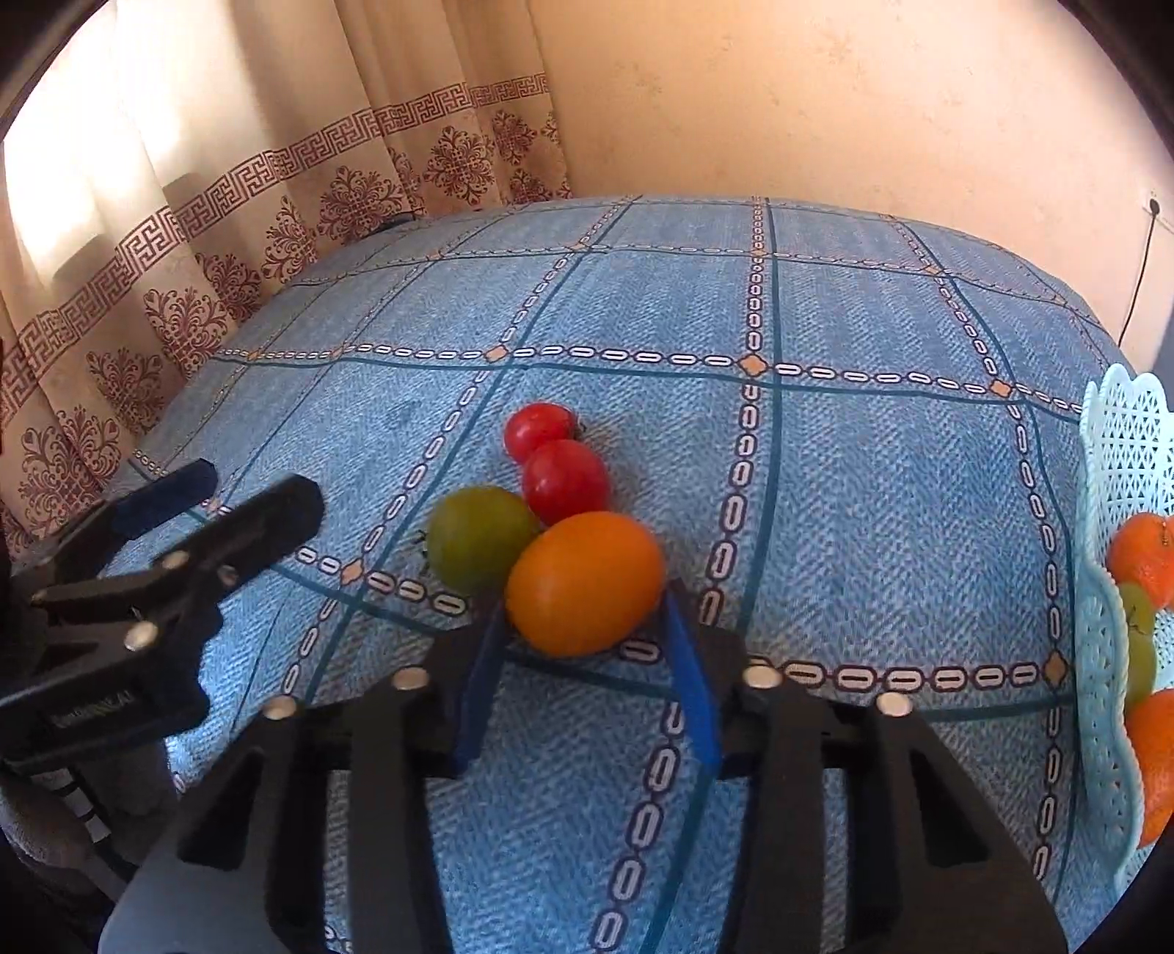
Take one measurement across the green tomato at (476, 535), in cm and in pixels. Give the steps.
Physical span ≈ 3.3 cm
Edge pixels: (445, 584), (506, 490)
Span in pixels = √((506 - 445)² + (584 - 490)²) = 112 px
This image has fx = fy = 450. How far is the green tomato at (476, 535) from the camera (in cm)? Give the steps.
Distance = focal length × physical span / span in pixels = 450 × 3.3 / 112 = 13.3 cm
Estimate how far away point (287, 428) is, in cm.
22.3
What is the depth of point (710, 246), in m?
0.272
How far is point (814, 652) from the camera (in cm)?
10.7
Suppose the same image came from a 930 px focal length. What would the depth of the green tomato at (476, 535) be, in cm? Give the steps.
Distance = focal length × physical span / span in pixels = 930 × 3.3 / 112 = 27.4 cm
